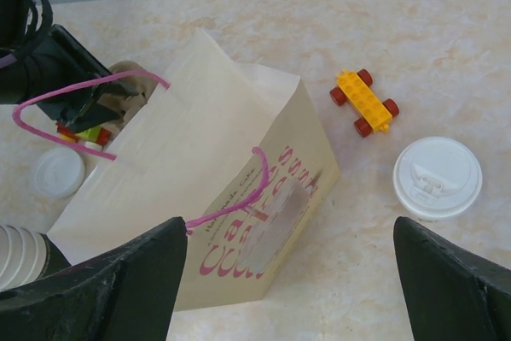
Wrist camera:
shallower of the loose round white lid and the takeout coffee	takeout coffee
